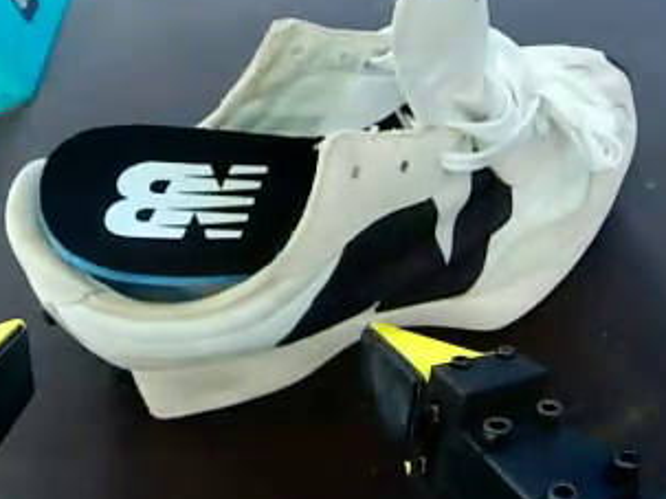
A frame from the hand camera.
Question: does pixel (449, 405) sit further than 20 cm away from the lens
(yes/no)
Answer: no

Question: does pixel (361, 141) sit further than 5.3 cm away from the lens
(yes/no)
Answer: yes

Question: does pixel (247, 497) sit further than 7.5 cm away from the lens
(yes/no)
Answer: yes

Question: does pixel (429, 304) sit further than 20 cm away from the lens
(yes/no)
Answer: no

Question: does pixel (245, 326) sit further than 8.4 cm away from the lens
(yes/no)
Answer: yes

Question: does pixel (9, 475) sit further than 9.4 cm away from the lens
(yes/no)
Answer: yes

